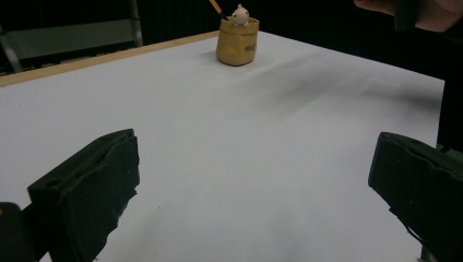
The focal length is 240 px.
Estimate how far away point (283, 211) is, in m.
0.203
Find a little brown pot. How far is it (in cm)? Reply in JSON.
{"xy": [237, 48], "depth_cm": 44.6}
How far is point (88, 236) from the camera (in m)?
0.062
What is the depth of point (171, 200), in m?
0.203
